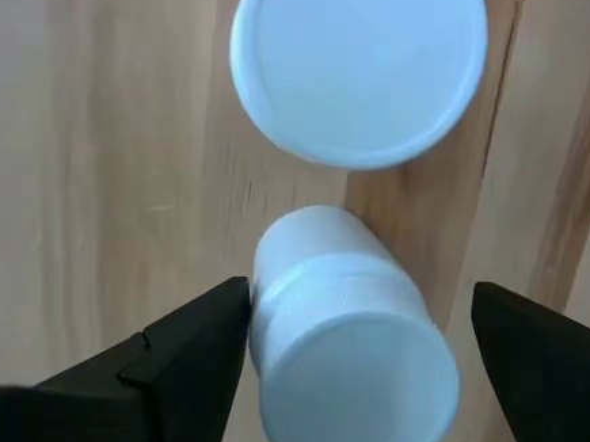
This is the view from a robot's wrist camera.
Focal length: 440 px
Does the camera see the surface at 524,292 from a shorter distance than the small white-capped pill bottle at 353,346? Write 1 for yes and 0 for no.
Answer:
0
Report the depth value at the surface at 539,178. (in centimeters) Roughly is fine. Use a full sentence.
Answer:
The surface at 539,178 appears at a camera distance of 14 centimeters.
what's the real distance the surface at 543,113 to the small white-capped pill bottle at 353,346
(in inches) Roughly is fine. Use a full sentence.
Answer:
The surface at 543,113 and the small white-capped pill bottle at 353,346 are 4 inches apart.
